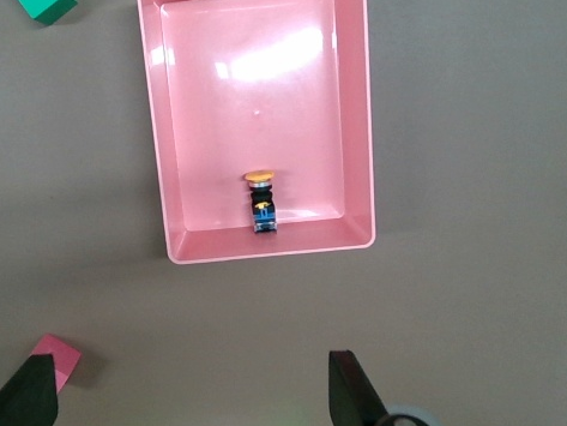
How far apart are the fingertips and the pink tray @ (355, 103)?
I'd put it at 0.443 metres.
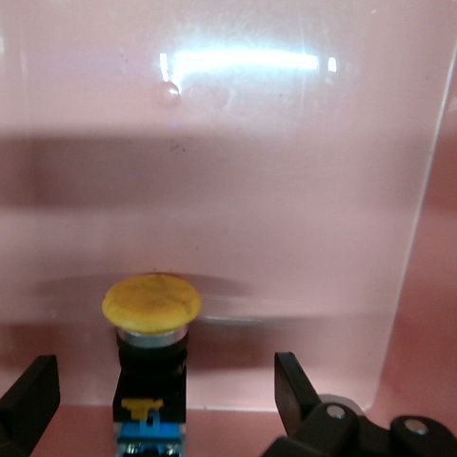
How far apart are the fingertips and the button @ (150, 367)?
I'd put it at 0.025 metres.
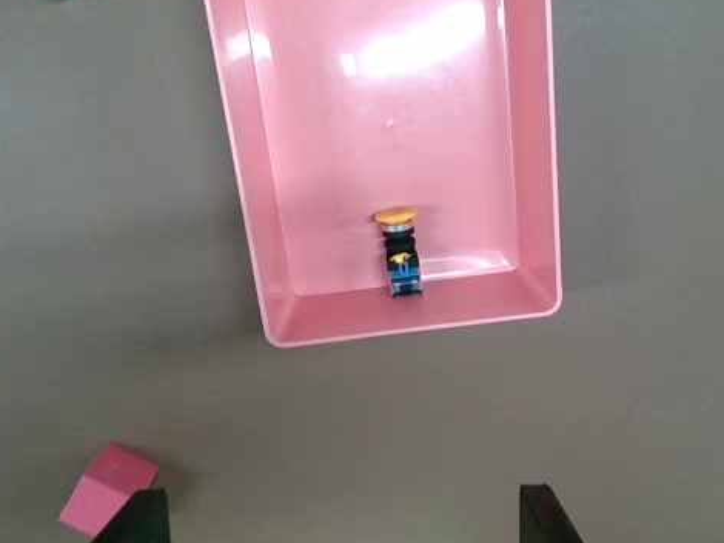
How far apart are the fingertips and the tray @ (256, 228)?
I'd put it at 0.339 metres.
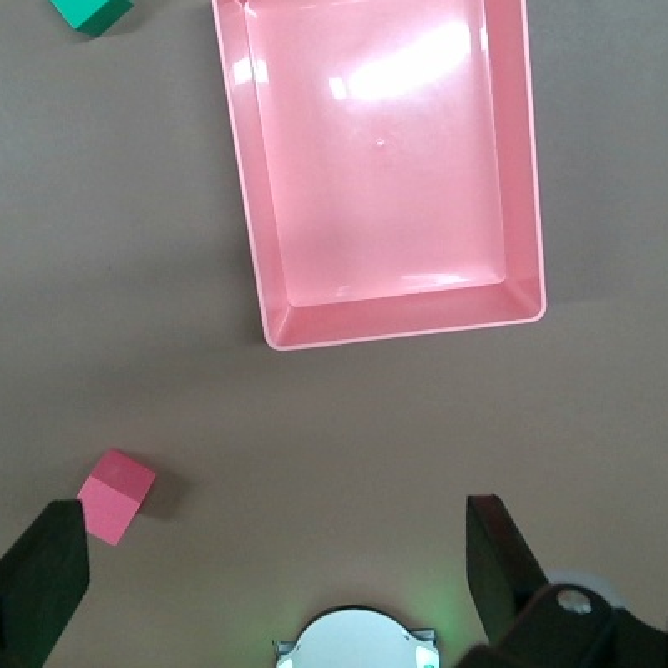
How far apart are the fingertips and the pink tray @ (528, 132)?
I'd put it at 0.432 metres.
